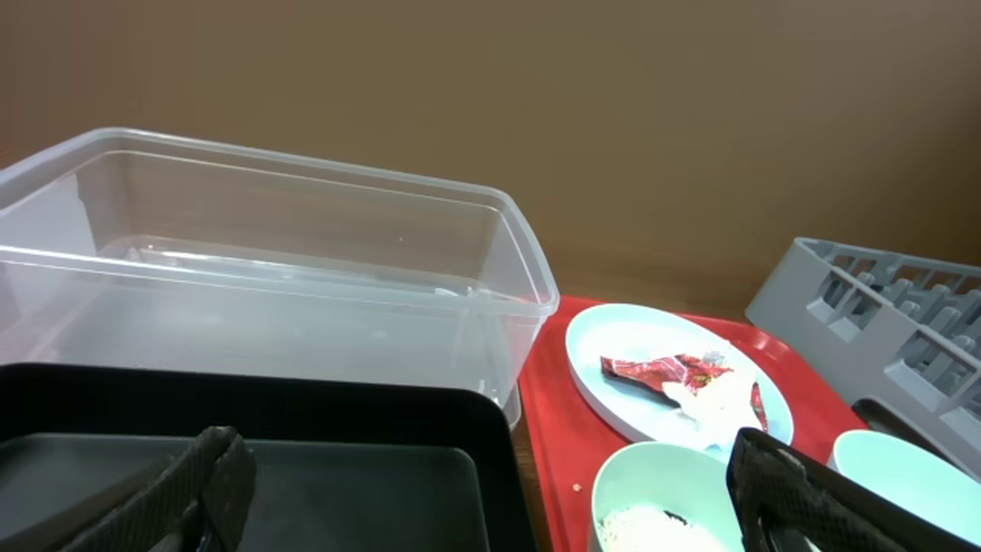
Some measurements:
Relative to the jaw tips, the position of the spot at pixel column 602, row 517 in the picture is lower.
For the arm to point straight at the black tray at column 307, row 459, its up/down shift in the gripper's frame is 14.0 cm down.
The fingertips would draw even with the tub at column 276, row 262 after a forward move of 32.0 cm.
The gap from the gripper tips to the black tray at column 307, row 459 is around 21.9 cm.
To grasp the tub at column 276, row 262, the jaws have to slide left.
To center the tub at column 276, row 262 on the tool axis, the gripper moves 18.6 cm left and 10.5 cm down.
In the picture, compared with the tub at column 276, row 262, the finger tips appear lower.
